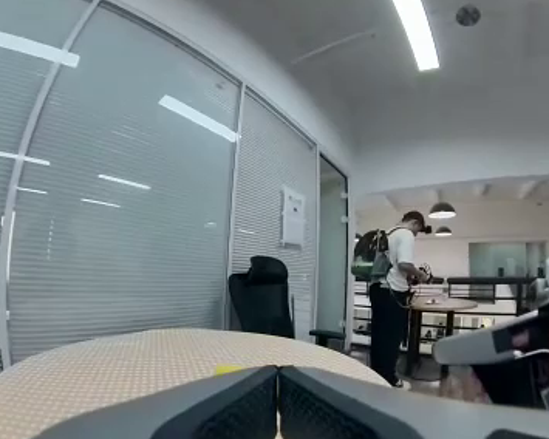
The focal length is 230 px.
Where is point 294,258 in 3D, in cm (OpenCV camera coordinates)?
(16.9, 32.6, 191.9)

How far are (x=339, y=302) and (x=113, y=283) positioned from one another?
8.285ft

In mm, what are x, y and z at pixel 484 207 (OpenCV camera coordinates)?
(3092, -270, 2822)

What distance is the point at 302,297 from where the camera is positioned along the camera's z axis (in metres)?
1.951

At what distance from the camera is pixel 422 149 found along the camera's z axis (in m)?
2.698

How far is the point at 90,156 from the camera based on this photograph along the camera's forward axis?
83.6cm

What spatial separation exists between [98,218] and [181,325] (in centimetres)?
65.2

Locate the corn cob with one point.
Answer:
[231,368]

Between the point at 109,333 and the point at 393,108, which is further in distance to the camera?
the point at 393,108

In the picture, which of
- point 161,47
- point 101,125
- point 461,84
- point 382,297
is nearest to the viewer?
point 101,125

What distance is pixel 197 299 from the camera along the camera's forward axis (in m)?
1.166

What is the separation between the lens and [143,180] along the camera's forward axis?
1020 mm

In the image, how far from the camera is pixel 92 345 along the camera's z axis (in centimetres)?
59.0

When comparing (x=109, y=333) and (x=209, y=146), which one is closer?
(x=109, y=333)

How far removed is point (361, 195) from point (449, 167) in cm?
117.3

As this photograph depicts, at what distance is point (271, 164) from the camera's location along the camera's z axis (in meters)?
1.819

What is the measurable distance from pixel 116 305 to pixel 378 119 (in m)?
3.563

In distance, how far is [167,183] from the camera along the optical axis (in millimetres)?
1121
